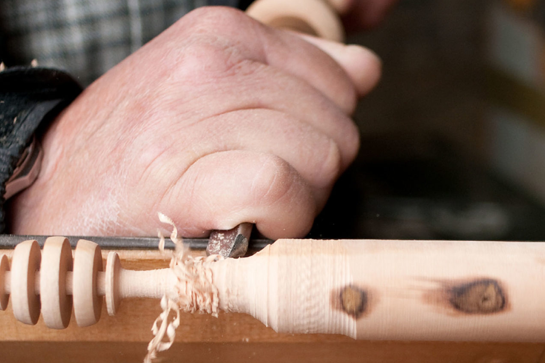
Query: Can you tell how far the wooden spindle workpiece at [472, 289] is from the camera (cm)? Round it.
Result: 31 cm.
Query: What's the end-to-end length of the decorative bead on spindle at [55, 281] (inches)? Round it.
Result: 1 in.
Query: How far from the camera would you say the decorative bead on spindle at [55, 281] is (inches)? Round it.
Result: 12 in.
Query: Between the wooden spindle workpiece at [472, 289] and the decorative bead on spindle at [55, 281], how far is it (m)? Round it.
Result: 0.12 m.
